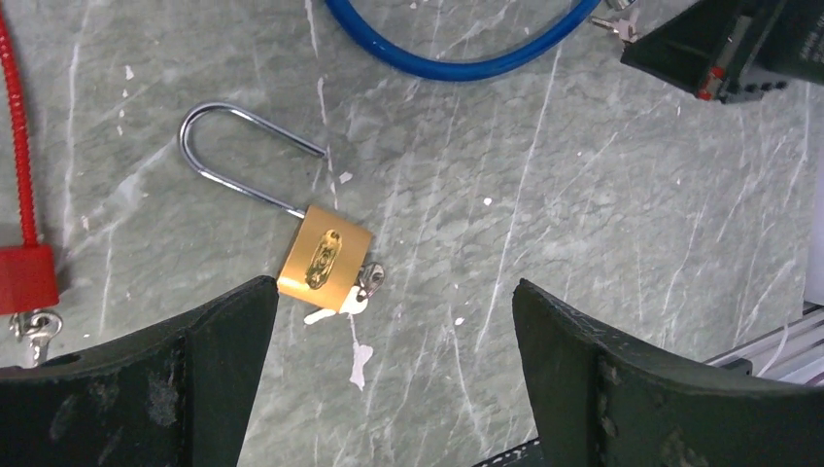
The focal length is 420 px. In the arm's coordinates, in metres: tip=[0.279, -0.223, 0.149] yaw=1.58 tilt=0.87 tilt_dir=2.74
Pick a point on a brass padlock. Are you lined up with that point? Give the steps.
Brass padlock: pixel (330, 245)
Spot straight below the gripper: (316, 244)
Error right in the image ~ 0.009 m
Error up in the image ~ -0.001 m
Image right, in the arm's axes = (cos(yaw), sin(yaw)) = (cos(1.58), sin(1.58)) = (-0.009, 1.000)
Image up, in the arm's axes = (-sin(yaw), cos(yaw)) = (-1.000, -0.009)
Move = error right * image right + error up * image up = 0.009 * (-0.009, 1.000) + (-0.001) * (-1.000, -0.009) = (0.001, 0.009) m
Target = tip + move = (0.279, -0.223) + (0.001, 0.009) = (0.280, -0.214) m
Length of the move = sqrt(0.001**2 + 0.009**2) = 0.009 m
Lined up (within 0.02 m)? 0.009 < 0.02, so yes
